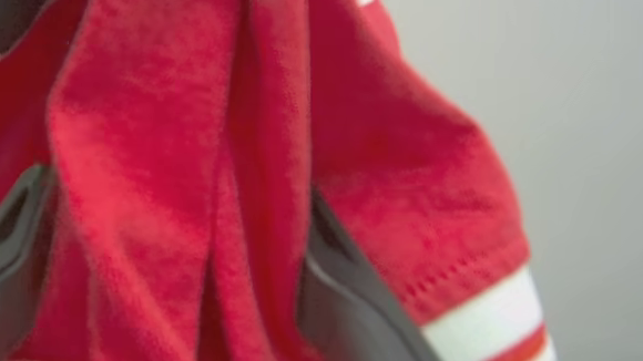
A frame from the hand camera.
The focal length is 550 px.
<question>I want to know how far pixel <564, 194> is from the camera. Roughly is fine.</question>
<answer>around 60 cm</answer>
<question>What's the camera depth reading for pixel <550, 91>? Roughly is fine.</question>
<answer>around 55 cm</answer>
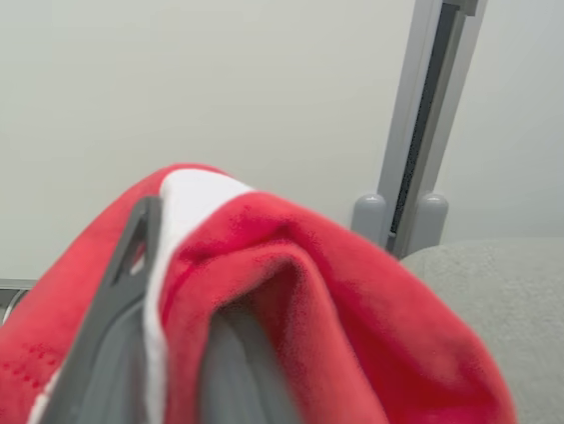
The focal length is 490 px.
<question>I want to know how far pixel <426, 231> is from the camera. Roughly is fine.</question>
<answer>around 71 cm</answer>
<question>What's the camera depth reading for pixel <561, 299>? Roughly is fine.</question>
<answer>around 35 cm</answer>
